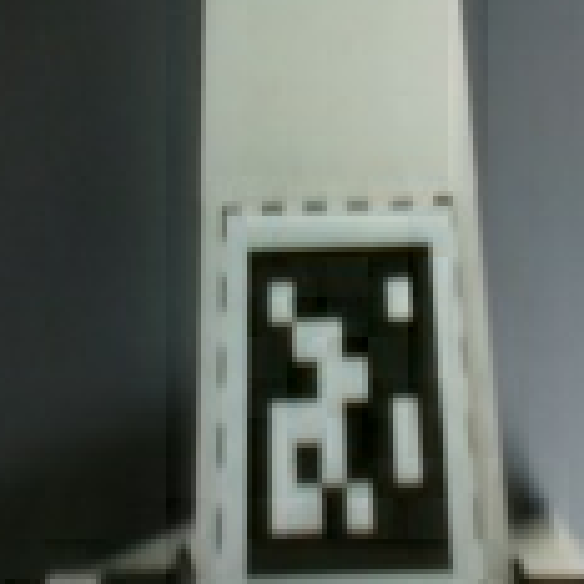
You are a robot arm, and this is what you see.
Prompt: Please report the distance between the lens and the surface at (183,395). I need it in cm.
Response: 19.9

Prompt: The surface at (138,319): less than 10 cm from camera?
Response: nope

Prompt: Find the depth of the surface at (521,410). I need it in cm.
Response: 20.8

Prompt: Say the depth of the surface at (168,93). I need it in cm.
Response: 19.1

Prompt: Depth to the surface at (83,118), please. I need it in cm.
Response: 19.0

